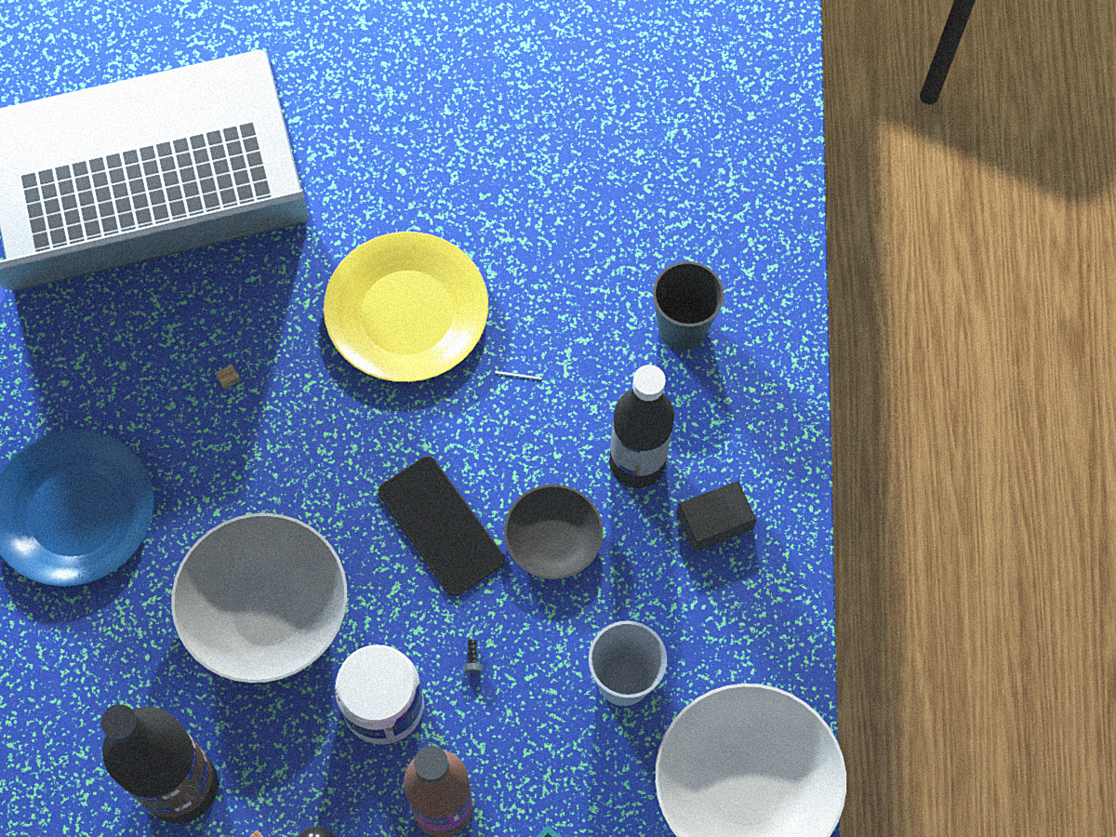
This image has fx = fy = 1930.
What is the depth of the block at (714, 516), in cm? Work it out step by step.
Real size ≈ 7.3 cm
Opposite edges: (683, 529), (748, 503)
Size in pixels = √((748 - 683)² + (529 - 503)²) = 70 px
Depth = focal length × real size / size in pixels = 1930 × 7.3 / 70 = 201.3 cm
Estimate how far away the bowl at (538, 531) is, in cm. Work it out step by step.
Real size ≈ 10.1 cm
Opposite edges: (504, 531), (602, 531)
Size in pixels = 602 - 504 = 98 px
Depth = focal length × real size / size in pixels = 1930 × 10.1 / 98 = 198.9 cm
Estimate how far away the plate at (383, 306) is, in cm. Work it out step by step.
Real size ≈ 17.7 cm
Opposite edges: (324, 306), (487, 306)
Size in pixels = 487 - 324 = 163 px
Depth = focal length × real size / size in pixels = 1930 × 17.7 / 163 = 209.6 cm
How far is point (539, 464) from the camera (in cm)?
203.9
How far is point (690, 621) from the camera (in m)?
1.980
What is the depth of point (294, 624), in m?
1.970
